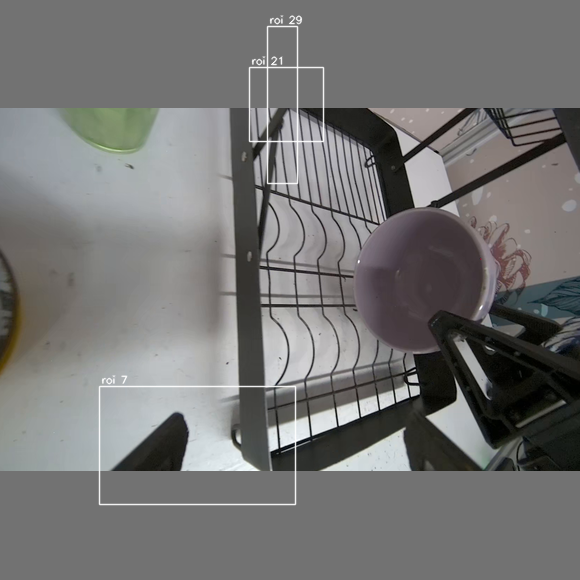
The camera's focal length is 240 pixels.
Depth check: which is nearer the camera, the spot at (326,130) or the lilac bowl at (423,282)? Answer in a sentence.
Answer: Of the lilac bowl at (423,282) and the spot at (326,130), the one nearer the lens is the lilac bowl at (423,282).
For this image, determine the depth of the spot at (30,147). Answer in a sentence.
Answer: The spot at (30,147) lies at roughly 7.3 inches from the camera.
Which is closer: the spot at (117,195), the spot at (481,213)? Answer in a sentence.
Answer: Between the spot at (117,195) and the spot at (481,213), the one that comes first in depth is the spot at (117,195).
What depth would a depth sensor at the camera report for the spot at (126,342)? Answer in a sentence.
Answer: The range from the camera to the spot at (126,342) is 7.5 inches.
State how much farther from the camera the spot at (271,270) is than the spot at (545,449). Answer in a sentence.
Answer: Compared with the spot at (545,449), the spot at (271,270) is farther from the lens by 5.4 inches.
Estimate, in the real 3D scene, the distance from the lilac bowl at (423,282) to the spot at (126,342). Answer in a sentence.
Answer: A straight line from the lilac bowl at (423,282) to the spot at (126,342) would be 10.5 inches long.
